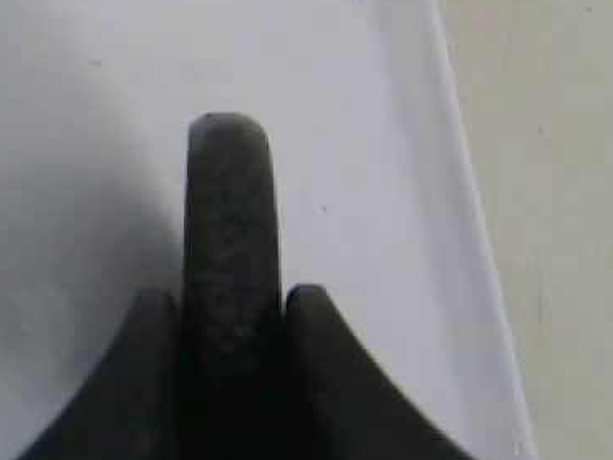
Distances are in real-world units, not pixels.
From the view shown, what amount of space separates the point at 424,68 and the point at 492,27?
0.05m

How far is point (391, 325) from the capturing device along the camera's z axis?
10.10 inches

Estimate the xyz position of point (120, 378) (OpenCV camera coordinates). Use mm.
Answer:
(-21, 17, 93)

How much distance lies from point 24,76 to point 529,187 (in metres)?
0.20

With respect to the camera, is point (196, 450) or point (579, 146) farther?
point (579, 146)

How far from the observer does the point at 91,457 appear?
78 millimetres

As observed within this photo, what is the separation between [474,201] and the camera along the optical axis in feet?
0.92

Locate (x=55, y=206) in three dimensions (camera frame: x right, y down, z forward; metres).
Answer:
(-0.057, -0.005, 0.182)

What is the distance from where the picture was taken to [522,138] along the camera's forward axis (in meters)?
0.32

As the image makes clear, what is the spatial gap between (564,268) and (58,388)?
0.700 ft

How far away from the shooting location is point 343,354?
0.10 metres

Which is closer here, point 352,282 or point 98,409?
point 98,409

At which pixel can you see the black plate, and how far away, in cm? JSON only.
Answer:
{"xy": [227, 206], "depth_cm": 10.7}

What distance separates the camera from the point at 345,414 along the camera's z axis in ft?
0.28

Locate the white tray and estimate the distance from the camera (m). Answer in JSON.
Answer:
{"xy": [33, 96], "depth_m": 0.180}

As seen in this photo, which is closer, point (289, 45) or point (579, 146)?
point (289, 45)

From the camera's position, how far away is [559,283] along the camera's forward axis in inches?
12.79

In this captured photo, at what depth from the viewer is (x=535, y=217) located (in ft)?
1.05

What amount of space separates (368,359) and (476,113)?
8.50 inches
